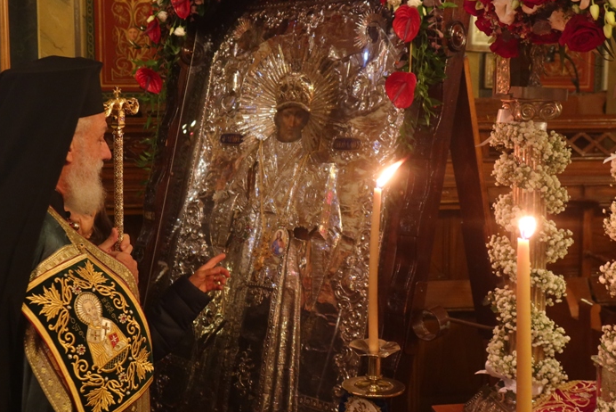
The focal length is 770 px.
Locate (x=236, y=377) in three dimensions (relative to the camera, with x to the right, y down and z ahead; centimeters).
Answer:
(-25, 59, 265)

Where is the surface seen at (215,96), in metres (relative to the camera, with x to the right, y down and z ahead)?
(-0.35, -0.42, 2.97)

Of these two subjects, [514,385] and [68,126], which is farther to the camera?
[514,385]

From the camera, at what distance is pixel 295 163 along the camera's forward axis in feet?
8.76

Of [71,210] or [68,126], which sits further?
[71,210]

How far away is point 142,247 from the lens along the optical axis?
3.00m

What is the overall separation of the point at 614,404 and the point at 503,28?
0.98 metres

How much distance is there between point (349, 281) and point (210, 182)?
2.50ft

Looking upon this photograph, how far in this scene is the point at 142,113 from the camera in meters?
4.26

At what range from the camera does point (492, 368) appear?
2.37 meters

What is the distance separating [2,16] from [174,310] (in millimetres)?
1988

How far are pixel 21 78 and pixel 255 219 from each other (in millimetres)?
1071

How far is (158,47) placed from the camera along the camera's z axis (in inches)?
127

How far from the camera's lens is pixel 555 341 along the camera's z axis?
226 centimetres

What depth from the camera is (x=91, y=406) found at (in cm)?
185

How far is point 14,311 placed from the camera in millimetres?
1746

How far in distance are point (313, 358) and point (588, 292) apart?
2046 mm

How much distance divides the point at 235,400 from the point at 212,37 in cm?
138

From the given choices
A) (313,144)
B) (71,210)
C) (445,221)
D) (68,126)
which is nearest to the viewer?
(68,126)

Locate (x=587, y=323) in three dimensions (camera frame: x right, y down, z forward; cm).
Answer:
(125, 52, 351)

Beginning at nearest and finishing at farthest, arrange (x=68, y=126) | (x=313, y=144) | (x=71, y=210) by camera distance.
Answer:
(x=68, y=126)
(x=71, y=210)
(x=313, y=144)

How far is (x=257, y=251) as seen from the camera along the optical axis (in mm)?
2688

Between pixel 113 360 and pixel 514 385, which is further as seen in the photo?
pixel 514 385
